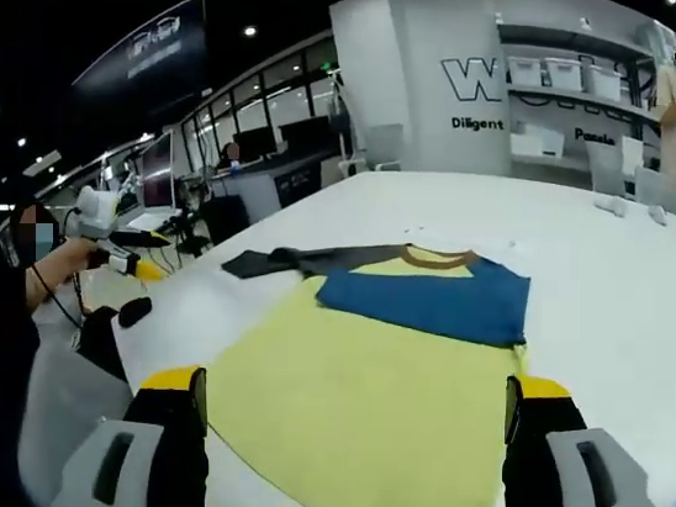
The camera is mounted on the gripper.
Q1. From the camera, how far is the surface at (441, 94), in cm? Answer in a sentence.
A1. The z-distance from the camera to the surface at (441, 94) is 209.8 centimetres.

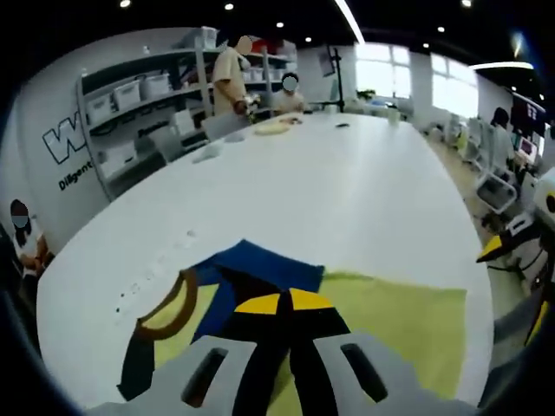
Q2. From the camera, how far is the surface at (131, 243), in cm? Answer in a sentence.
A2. The z-distance from the camera to the surface at (131, 243) is 32.6 centimetres.

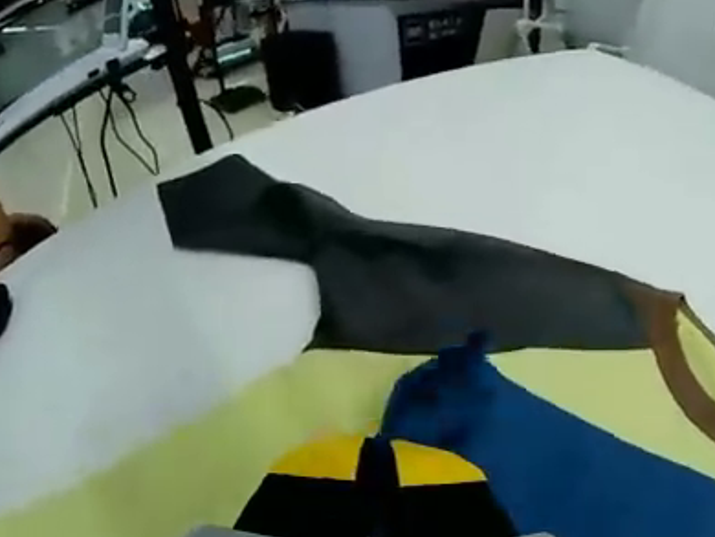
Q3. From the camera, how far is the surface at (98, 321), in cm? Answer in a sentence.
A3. The z-distance from the camera to the surface at (98, 321) is 21.5 centimetres.

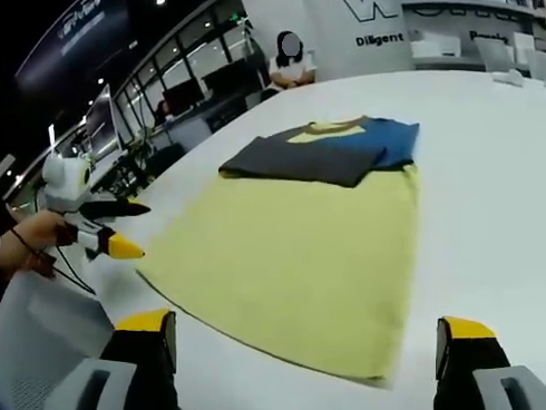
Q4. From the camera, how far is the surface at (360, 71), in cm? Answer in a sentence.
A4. The z-distance from the camera to the surface at (360, 71) is 218.9 centimetres.

